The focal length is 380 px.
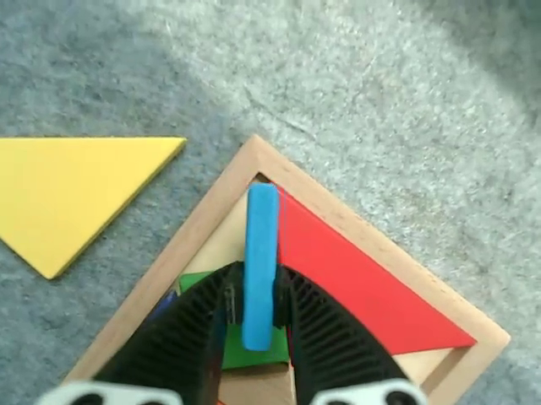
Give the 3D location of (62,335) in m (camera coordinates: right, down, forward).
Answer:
(-0.082, 0.050, 0.144)

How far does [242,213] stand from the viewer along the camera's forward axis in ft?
0.45

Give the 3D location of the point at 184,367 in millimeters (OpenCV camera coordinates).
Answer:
(-20, 34, 79)

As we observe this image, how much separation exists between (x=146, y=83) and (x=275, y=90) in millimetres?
45

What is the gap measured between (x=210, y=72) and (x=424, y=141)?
0.08 m

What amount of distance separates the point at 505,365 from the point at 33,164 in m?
0.19

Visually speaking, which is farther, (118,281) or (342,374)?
(118,281)

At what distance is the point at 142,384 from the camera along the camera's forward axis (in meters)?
0.07

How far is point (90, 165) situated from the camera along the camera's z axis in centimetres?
12.8

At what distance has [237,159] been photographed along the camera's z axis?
0.13 metres

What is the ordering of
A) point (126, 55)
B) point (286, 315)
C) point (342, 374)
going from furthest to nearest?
point (126, 55)
point (286, 315)
point (342, 374)

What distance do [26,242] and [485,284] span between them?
16.7cm

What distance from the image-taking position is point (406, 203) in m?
0.14

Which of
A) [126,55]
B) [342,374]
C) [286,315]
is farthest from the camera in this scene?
[126,55]

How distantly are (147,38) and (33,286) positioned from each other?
99mm

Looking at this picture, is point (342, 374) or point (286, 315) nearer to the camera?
point (342, 374)

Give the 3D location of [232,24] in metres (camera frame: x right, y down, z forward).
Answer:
(-0.016, -0.062, 0.132)

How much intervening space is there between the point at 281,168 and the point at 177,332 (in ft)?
0.21

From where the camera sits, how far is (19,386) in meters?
0.15

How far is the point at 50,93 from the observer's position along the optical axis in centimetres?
13.3

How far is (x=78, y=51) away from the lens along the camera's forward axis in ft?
0.43

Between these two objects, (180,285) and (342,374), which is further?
(180,285)

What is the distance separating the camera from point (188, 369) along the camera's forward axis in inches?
3.08
